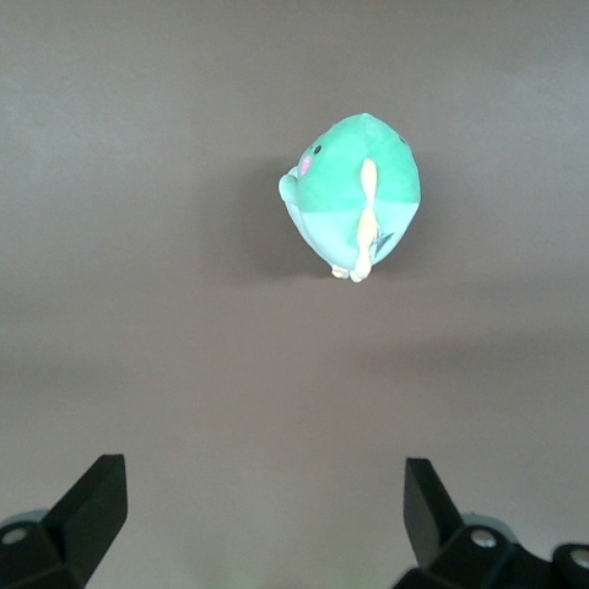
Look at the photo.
Q: In image terms, is the plush toy left of the end effector? Write 1 for yes and 0 for no.
A: 0
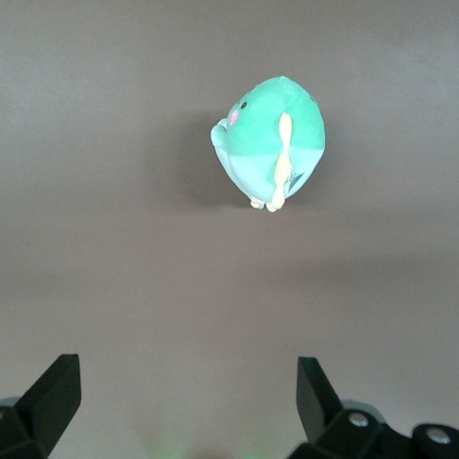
Q: In image terms, is the plush toy left of the end effector? Write 1 for yes and 0 for no.
A: 0
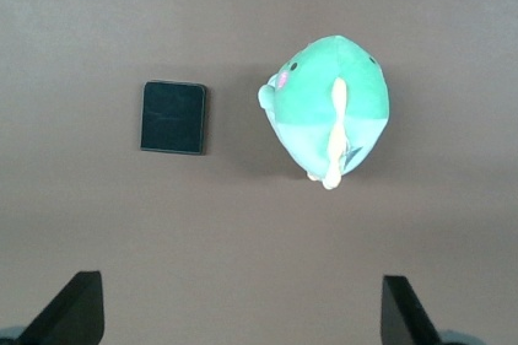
Q: In image terms, is the plush toy left of the end effector? Write 1 for yes and 0 for no.
A: 0
